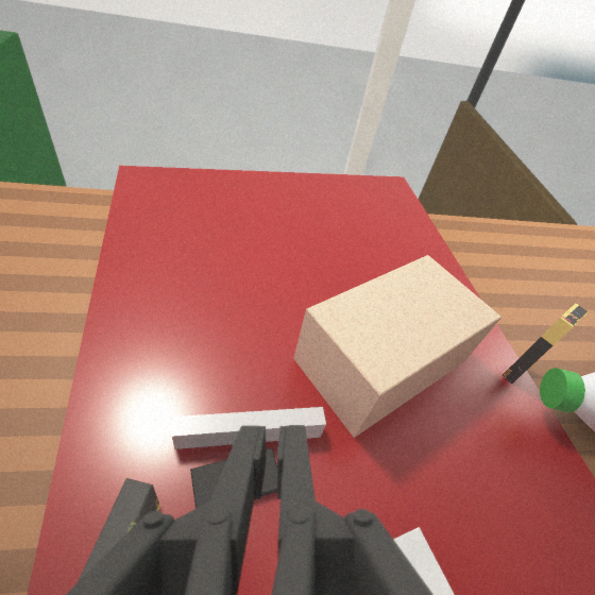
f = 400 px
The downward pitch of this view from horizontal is 47°.
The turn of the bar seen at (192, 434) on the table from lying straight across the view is 8°.
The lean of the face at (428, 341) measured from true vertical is 90°.
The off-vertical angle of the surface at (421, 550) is 90°.
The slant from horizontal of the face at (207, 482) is 0°.
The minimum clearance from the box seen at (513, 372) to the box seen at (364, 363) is 3 centimeters.
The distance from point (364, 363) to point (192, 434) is 11 centimeters.
